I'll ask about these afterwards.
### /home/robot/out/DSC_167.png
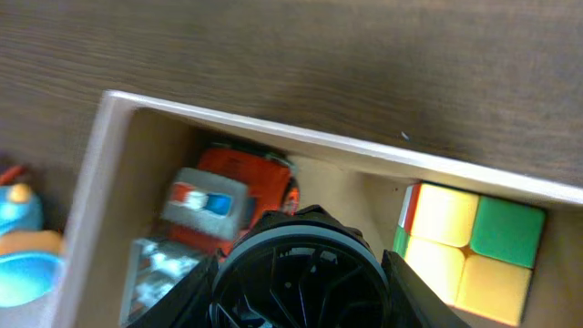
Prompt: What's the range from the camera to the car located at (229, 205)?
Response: roughly 13.9 centimetres

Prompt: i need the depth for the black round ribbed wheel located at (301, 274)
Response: roughly 8.0 centimetres

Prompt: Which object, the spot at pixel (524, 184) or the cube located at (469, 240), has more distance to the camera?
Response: the cube located at (469, 240)

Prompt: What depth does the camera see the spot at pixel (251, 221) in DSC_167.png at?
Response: roughly 15.0 centimetres

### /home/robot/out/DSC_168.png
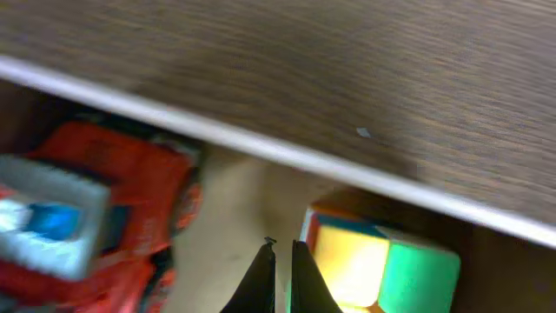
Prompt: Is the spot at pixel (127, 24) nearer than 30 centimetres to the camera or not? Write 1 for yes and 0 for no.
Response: 1

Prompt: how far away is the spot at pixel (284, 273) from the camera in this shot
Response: roughly 15.1 centimetres

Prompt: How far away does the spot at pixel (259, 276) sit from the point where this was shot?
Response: roughly 7.0 centimetres

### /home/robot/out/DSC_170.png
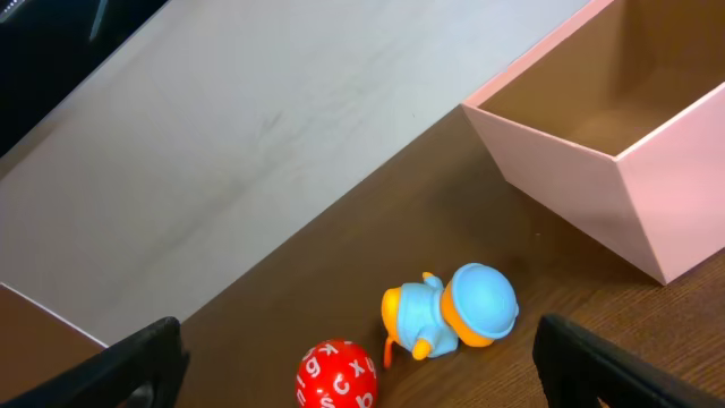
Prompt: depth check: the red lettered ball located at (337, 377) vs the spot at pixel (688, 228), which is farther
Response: the red lettered ball located at (337, 377)

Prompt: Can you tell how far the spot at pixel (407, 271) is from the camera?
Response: roughly 38.9 centimetres

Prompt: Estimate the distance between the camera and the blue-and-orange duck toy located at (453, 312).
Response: roughly 26.1 centimetres

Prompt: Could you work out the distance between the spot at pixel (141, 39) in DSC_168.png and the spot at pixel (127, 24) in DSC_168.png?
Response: roughly 1.2 centimetres

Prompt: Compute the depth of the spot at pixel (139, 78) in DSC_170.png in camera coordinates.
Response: roughly 52.5 centimetres

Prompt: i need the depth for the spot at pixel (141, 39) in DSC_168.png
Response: roughly 15.4 centimetres

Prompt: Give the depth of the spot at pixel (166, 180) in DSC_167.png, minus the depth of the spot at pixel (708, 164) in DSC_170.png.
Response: -3.0 centimetres

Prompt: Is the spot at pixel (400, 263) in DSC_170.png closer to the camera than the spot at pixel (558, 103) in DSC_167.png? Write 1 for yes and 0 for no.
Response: 0

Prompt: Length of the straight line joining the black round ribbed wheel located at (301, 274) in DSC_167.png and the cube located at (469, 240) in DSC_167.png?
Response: roughly 8.9 centimetres

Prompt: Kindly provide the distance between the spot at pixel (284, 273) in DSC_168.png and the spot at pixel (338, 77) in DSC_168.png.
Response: roughly 10.8 centimetres

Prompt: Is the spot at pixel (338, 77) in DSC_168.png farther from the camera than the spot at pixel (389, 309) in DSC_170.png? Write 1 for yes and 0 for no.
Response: 0

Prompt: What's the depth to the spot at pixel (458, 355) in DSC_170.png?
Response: roughly 27.9 centimetres

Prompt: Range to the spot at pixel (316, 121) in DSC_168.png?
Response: roughly 14.9 centimetres

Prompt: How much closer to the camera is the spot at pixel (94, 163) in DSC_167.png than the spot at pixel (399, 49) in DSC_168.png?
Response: 2.2 centimetres

